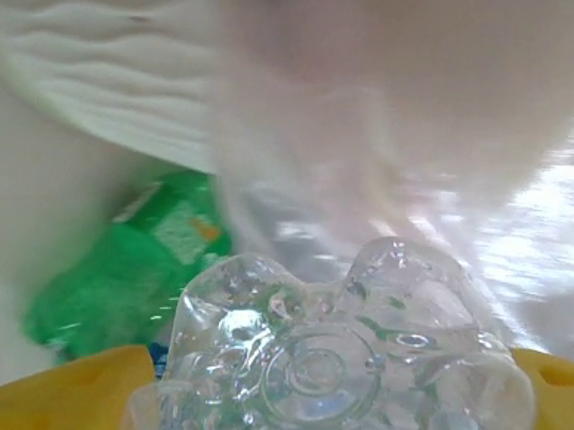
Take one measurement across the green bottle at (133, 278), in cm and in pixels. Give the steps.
Physical size ~ 10.4 cm
Edge pixels: (59, 352), (213, 201)
Apparent size = sqrt((213 - 59)**2 + (352 - 201)**2) = 216 px
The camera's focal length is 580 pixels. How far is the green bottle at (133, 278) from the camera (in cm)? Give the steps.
Distance from the camera = focal length * physical size / apparent size = 580 * 10.4 / 216 = 27.9 cm
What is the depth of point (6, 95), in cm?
27.7
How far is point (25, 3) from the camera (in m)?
0.196
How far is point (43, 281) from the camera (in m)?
0.303
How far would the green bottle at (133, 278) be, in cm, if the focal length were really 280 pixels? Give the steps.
Distance from the camera = focal length * physical size / apparent size = 280 * 10.4 / 216 = 13.5 cm
